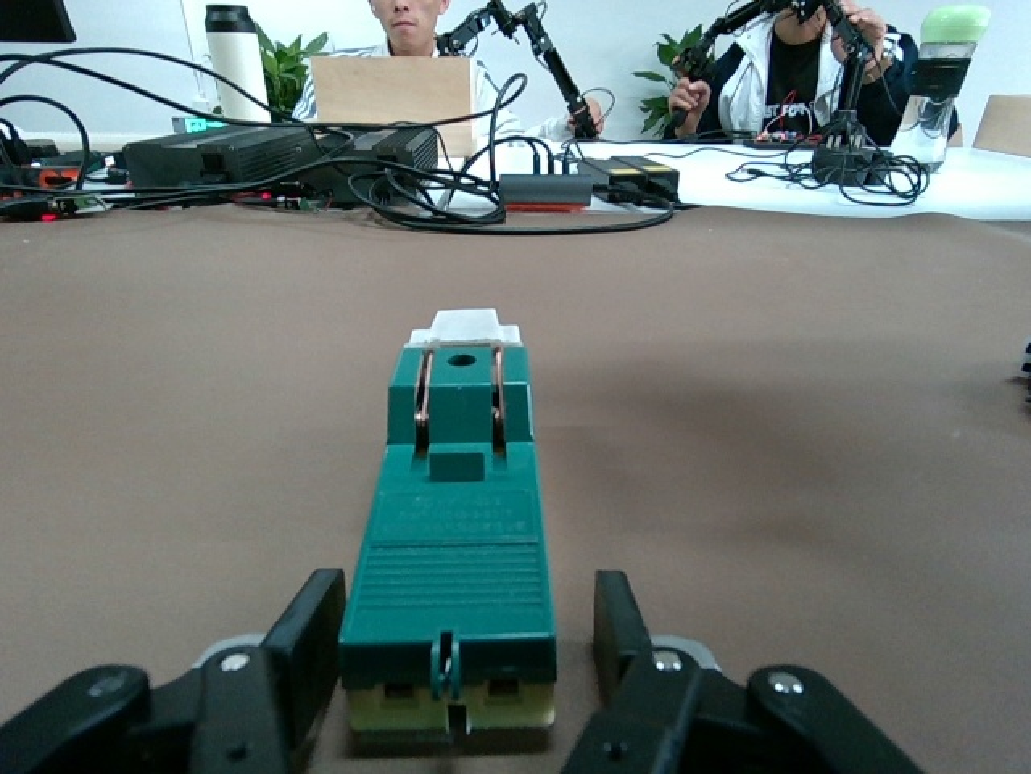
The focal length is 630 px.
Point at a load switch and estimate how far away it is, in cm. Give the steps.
Pixel: (458, 532)
Opposite edges: (366, 524), (543, 524)
Size in the image = 543 - 366 = 177 px
Physical size ≈ 4.3 cm
Depth = focal length * physical size / size in the image = 630 * 4.3 / 177 = 15.3 cm
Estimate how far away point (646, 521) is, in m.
0.200
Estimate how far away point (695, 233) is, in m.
0.542
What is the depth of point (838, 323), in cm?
35.3
